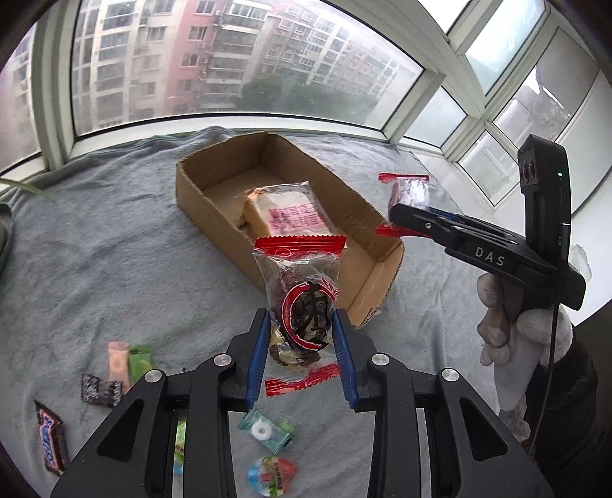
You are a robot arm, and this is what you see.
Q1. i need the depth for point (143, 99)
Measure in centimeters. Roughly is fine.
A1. Somewhere near 26 cm.

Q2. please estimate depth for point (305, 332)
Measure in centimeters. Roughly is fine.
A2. Looks like 10 cm.

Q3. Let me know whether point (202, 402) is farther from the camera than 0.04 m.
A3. yes

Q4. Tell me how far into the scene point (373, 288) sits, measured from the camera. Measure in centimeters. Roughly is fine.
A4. 27 cm or so.

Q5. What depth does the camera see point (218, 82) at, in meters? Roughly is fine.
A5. About 0.32 m from the camera.

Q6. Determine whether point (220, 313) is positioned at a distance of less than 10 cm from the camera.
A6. no

